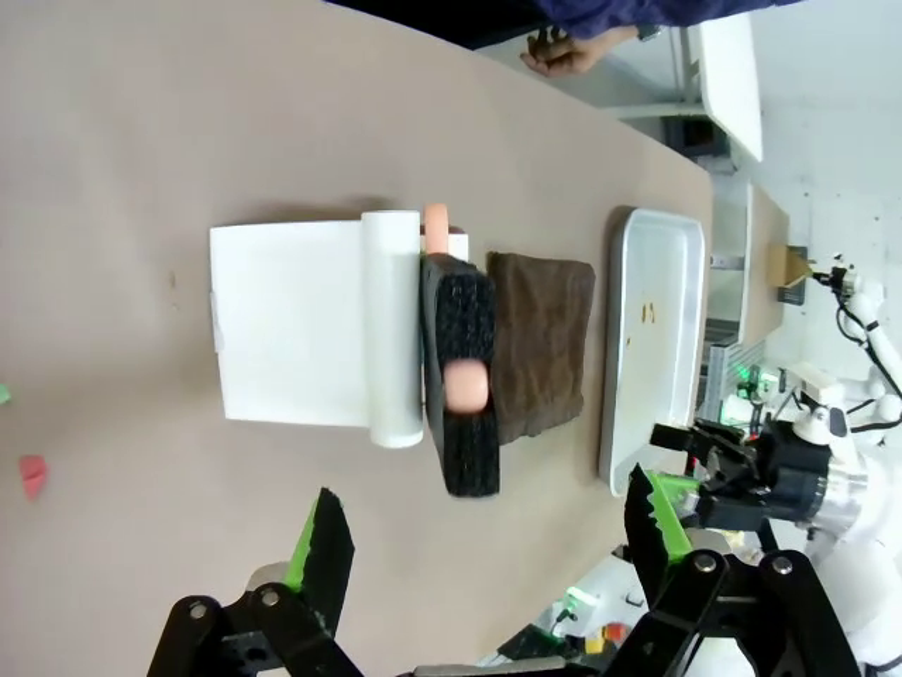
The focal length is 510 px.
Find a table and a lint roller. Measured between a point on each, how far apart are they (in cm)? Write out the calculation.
Table: at (212, 126), depth: about 22.3 cm
Lint roller: at (393, 325), depth: about 22.4 cm
Difference in the image plane: about 14.6 cm
Depth difference = 22.4 - 22.3 = 0.1 cm
Straight-line distance = sqrt(difference in the image plane^2 + depth difference^2) = sqrt(14.6^2 + 0.1^2) = 14.6 cm
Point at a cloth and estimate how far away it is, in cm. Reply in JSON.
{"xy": [541, 346], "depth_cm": 46.2}
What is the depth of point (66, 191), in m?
0.18
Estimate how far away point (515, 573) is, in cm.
52.6
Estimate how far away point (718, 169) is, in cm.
352.8
